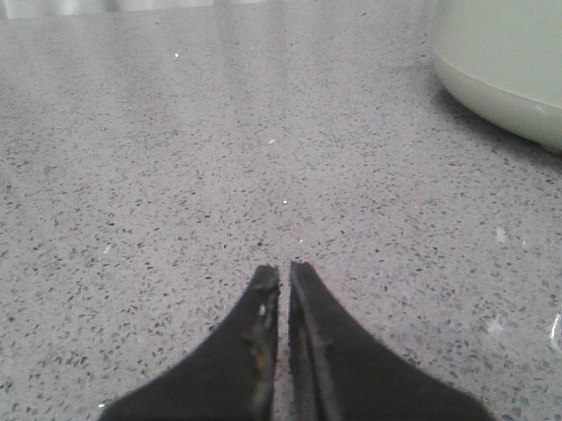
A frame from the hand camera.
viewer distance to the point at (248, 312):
9.0 cm
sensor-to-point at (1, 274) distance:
18.8 cm
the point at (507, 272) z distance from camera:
17.6 cm
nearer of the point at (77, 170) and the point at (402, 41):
The point at (77, 170)
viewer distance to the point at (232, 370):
6.7 cm
